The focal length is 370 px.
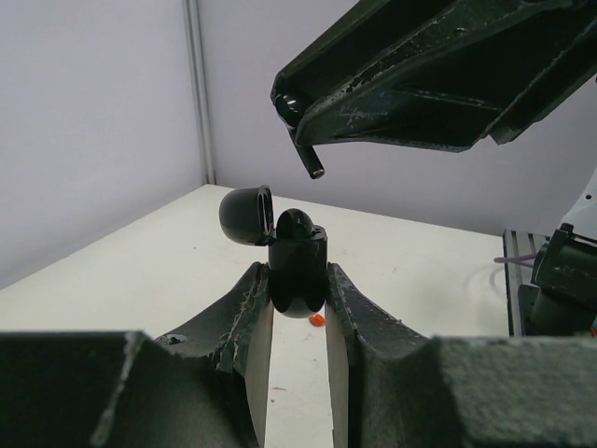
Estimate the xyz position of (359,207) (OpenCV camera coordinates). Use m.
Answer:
(0.140, -0.046, 0.847)

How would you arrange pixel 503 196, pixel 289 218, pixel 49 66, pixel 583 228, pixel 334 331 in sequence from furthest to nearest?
pixel 503 196 → pixel 49 66 → pixel 583 228 → pixel 289 218 → pixel 334 331

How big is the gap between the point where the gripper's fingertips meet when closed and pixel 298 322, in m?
0.359

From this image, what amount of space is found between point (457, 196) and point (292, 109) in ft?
2.316

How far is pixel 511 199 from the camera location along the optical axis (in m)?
0.710

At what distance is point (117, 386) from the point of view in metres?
0.033

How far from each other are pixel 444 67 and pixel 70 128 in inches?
26.66

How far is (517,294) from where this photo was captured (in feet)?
1.775

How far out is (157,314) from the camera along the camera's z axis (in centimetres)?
50.4

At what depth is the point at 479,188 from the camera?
72.6 cm

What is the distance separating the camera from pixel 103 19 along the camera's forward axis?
0.637 meters

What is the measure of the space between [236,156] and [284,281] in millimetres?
844

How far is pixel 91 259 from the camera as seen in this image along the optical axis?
24.77 inches

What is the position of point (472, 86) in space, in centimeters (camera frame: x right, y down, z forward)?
(6.2, -5.1, 13.0)

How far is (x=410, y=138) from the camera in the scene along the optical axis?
14.5 centimetres

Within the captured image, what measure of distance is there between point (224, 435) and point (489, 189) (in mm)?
767

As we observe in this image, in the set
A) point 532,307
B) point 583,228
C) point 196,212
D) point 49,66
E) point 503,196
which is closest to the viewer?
point 583,228

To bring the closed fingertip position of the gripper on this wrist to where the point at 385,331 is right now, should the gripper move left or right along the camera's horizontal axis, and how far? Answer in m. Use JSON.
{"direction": "right", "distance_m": 0.019}

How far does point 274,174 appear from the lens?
905 millimetres

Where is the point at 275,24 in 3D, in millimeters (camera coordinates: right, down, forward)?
(-49, -424, 759)

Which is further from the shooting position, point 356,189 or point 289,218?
point 356,189

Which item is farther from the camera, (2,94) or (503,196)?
(503,196)

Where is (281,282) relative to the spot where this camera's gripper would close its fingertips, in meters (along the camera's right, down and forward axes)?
(-0.006, 0.001, -0.024)

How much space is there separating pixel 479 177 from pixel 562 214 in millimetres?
163

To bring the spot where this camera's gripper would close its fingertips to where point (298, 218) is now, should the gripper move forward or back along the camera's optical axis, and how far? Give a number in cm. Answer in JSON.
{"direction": "back", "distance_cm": 2.4}

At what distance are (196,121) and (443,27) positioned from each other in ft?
2.870
